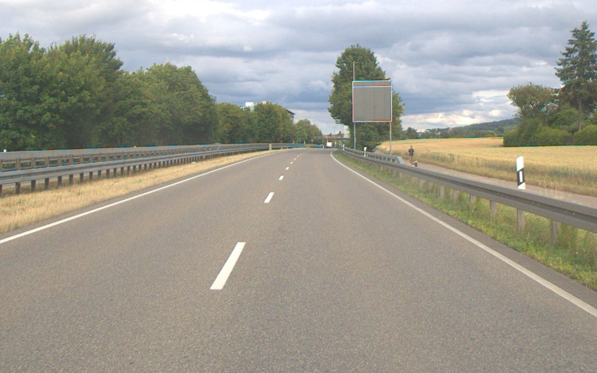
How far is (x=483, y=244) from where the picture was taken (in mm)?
11882

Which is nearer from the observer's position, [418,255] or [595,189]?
[418,255]

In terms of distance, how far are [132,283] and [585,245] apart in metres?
6.54

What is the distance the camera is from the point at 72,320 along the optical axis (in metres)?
6.89

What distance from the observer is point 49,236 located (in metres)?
12.5

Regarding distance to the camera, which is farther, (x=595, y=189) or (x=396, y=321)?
(x=595, y=189)

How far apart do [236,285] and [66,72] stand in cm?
5954

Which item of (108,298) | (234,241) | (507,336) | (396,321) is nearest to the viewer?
(507,336)

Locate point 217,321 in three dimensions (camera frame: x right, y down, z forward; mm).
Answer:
(-668, 1066, 6743)

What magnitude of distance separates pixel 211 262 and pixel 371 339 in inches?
167

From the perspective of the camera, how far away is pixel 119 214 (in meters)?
16.3

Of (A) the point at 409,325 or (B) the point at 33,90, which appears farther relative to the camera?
(B) the point at 33,90

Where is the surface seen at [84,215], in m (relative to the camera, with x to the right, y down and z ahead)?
(-4.22, 0.55, 16.04)

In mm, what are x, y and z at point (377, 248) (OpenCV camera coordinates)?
(1109, 837, 11385)

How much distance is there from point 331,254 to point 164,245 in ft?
8.09

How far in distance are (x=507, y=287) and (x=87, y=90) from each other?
207 feet

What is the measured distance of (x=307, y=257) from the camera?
10559 millimetres

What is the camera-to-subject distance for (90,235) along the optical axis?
12697 mm

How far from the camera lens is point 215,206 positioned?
716 inches

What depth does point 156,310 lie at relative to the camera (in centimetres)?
722

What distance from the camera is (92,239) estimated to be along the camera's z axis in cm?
1234

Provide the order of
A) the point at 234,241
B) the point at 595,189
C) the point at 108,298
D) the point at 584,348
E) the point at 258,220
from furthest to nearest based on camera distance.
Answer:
the point at 595,189 > the point at 258,220 > the point at 234,241 > the point at 108,298 > the point at 584,348

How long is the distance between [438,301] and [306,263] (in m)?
2.67
